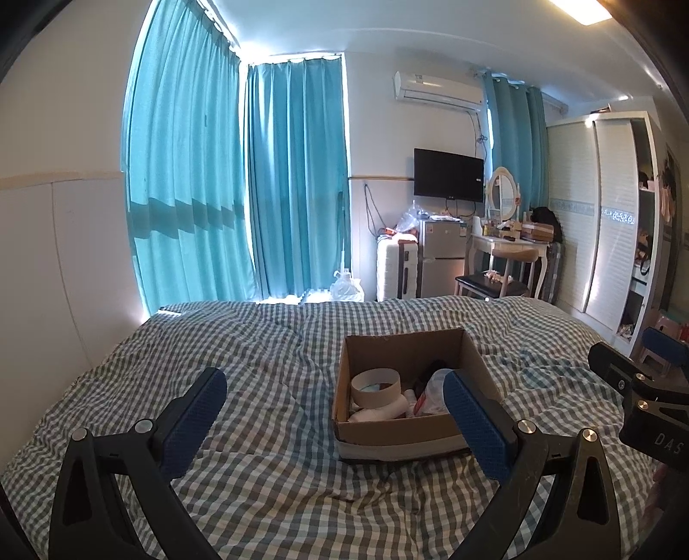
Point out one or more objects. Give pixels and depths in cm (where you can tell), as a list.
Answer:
- cardboard tape ring [376,387]
- white wardrobe [603,207]
- checked bedspread [267,345]: 59.2 cm
- open cardboard box [470,349]: 39.2 cm
- white suitcase [396,267]: 200.1 cm
- small fridge [442,259]: 201.1 cm

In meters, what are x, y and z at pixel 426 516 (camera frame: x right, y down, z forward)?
(0.113, 0.270, 0.226)

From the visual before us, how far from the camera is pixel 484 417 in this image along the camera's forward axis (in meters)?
0.073

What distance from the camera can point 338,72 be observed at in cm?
183.5

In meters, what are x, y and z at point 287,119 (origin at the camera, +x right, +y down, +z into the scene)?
(-0.429, -1.604, 2.009)

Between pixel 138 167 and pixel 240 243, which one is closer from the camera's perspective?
pixel 138 167

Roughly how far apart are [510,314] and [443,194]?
5.956 ft

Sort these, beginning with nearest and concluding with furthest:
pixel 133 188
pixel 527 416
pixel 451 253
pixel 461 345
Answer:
pixel 527 416, pixel 461 345, pixel 133 188, pixel 451 253

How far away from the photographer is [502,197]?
2115 mm

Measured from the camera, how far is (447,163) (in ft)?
6.618

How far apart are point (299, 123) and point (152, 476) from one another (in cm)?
256.8

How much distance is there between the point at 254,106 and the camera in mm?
1909

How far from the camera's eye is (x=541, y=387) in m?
0.353

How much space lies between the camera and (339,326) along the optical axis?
0.672 m

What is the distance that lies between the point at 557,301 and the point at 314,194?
2.771m

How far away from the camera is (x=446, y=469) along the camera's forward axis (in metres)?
0.289

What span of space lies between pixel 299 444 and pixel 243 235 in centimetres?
208.9

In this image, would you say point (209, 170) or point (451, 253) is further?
point (451, 253)
